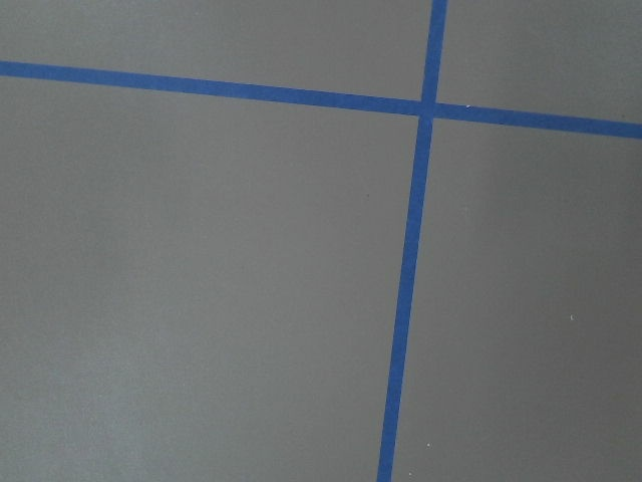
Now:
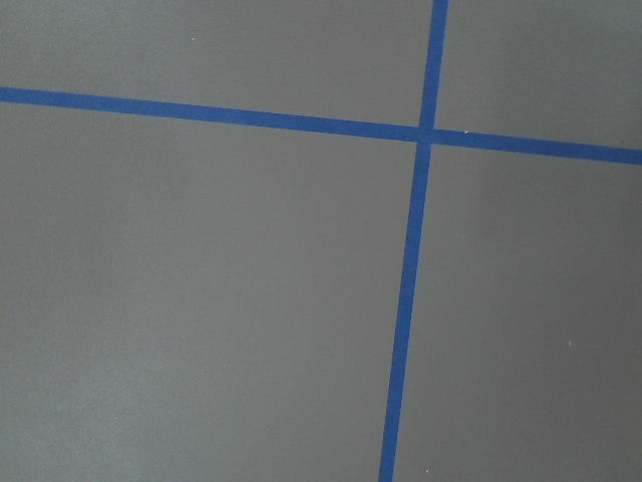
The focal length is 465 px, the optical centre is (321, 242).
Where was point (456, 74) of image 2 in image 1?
[458, 49]
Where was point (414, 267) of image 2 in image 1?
[416, 241]
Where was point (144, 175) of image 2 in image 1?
[148, 149]
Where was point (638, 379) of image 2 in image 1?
[639, 353]
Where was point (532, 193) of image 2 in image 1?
[533, 167]
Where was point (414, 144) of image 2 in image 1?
[416, 118]
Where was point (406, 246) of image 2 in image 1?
[408, 220]
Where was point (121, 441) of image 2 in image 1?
[124, 415]
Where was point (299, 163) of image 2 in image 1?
[302, 137]
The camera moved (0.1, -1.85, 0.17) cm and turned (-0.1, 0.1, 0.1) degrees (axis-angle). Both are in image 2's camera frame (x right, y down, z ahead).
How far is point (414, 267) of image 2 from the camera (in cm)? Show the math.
Match in image 1: (416, 241)
Lens distortion: small
With the camera's turn undone = (416, 241) rotated by (0.1, -0.1, -0.1) degrees = (415, 240)
Disparity in y = 240 − 267 = -27 px
Pixels from centre = 240 − 242 = -2 px
Depth = (focal length × move down − pixels from centre × move ahead) / disparity = (465 × (-1.85) − (-2) × 0.17) / (-27) = (-860.25 − (-0.34)) / (-27) = -859.91 / (-27) = 31.8 cm
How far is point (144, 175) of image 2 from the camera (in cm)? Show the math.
Match in image 1: (148, 149)
Lens distortion: small
With the camera's turn undone = (148, 149) rotated by (0.1, -0.1, -0.1) degrees = (147, 148)
Disparity in y = 148 − 175 = -27 px
Pixels from centre = 148 − 242 = -94 px
Depth = (focal length × move down − pixels from centre × move ahead) / disparity = (465 × (-1.85) − (-94) × 0.17) / (-27) = (-860.25 − (-15.98)) / (-27) = -844.27 / (-27) = 31.3 cm
